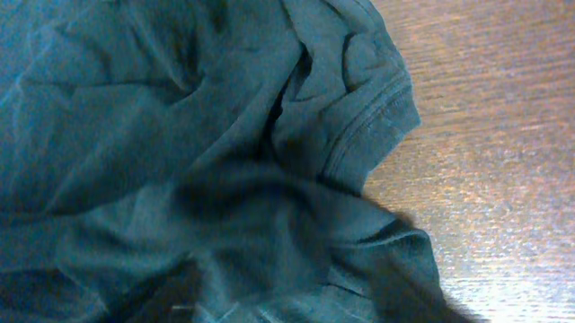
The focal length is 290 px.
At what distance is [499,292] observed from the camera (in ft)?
0.451

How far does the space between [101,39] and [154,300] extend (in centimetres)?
24.0

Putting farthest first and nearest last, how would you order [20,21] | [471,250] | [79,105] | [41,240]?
1. [20,21]
2. [79,105]
3. [41,240]
4. [471,250]

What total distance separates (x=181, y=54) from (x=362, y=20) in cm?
12.4

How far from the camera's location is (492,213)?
0.471ft

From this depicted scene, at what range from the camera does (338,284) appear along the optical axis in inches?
6.11

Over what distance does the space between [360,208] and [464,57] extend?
10.1 cm

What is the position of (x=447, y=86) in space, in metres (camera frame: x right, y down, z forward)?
(0.090, -0.041, 0.159)

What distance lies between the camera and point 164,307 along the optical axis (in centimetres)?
6.2

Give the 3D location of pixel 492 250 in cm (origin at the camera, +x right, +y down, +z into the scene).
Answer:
(10.2, 4.4, 14.1)

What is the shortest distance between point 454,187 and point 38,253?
0.883ft

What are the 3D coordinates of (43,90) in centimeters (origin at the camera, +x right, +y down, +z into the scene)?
(-19.5, -5.7, 23.3)

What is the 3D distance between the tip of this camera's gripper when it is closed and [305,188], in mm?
69

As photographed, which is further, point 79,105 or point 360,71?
point 79,105

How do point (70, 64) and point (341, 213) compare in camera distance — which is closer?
point (341, 213)

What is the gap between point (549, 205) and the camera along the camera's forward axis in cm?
13.8

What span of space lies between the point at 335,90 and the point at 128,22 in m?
0.177

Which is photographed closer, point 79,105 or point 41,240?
point 41,240

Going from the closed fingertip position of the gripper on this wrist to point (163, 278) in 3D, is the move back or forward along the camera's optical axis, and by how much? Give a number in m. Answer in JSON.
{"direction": "back", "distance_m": 0.024}

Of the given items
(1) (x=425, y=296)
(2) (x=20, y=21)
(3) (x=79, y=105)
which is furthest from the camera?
(2) (x=20, y=21)

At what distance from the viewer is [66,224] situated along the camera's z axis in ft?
0.662

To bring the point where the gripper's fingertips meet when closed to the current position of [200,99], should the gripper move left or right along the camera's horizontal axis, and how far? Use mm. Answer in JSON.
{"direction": "left", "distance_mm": 55}

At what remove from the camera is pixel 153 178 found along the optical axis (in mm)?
194

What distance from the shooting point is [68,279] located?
0.194 m

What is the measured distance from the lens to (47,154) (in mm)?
225

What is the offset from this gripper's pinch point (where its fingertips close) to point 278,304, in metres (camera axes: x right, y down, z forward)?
(-0.003, 0.044, 0.063)

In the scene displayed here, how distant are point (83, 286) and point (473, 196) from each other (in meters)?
0.243
